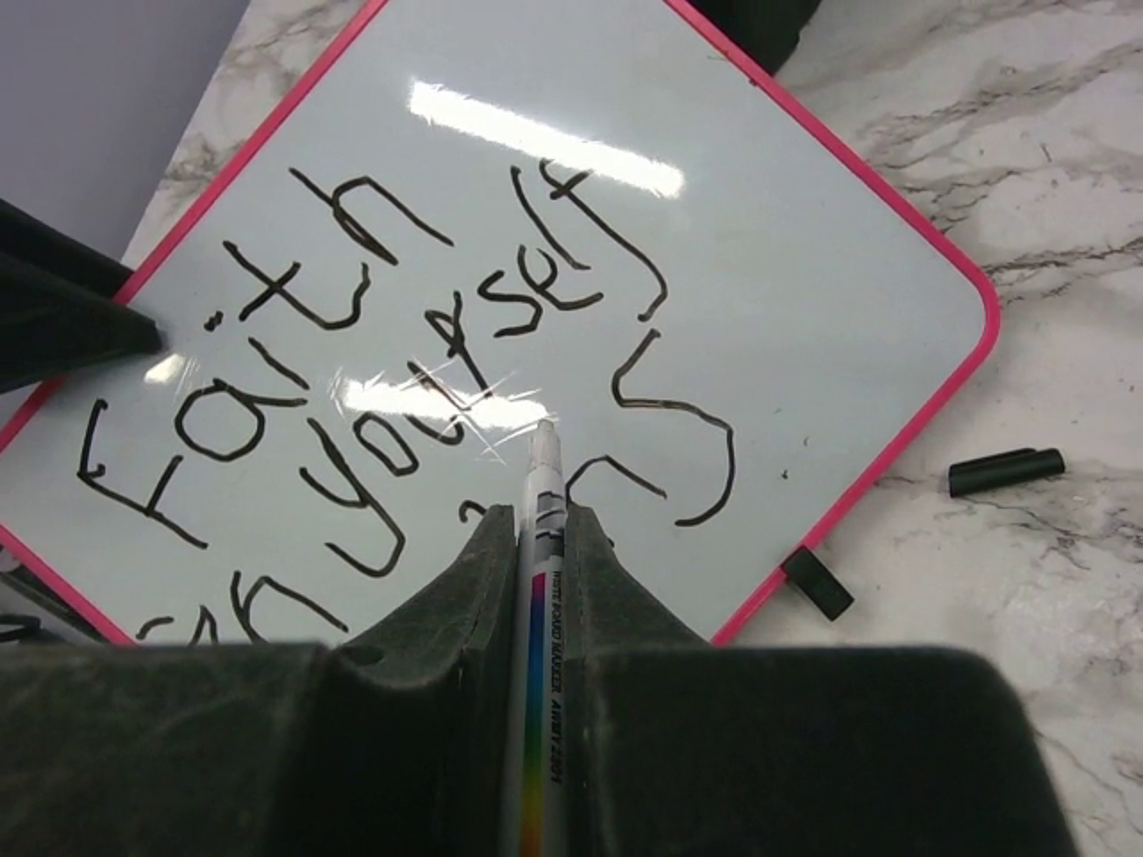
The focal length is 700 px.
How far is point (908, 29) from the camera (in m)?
0.369
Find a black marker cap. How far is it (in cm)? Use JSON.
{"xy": [804, 566], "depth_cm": 27.3}
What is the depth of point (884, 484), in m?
0.302
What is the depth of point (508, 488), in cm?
28.3
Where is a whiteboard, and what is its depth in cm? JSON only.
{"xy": [518, 213], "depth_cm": 28.5}
